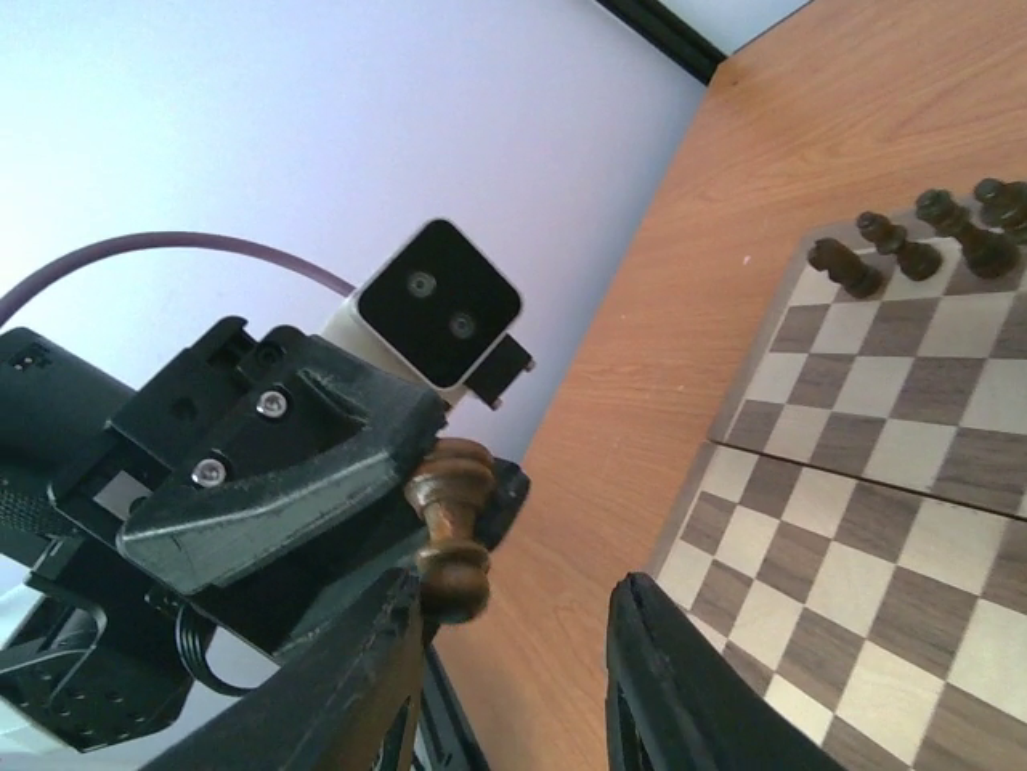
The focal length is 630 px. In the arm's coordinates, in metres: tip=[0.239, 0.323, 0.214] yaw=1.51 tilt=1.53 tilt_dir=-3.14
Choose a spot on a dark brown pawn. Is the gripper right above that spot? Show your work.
Dark brown pawn: at (918, 261)
Spot straight below the gripper: (522, 596)
Offset right in the picture ~ 0.079 m
Offset up in the picture ~ 0.206 m
Picture right, in the arm's axes = (cos(yaw), sin(yaw)) = (cos(1.51), sin(1.51)) = (0.061, 0.998)
Picture up, in the arm's axes = (-sin(yaw), cos(yaw)) = (-0.998, 0.061)
Move = offset right * picture right + offset up * picture up = 0.079 * (0.061, 0.998) + 0.206 * (-0.998, 0.061) = (-0.201, 0.091) m
Target = tip + move = (0.239, 0.323) + (-0.201, 0.091) = (0.038, 0.414) m
Distance to move = sqrt((-0.201)**2 + 0.091**2) = 0.221 m
Lined up (within 0.02 m)? 0.221 >= 0.02, so no
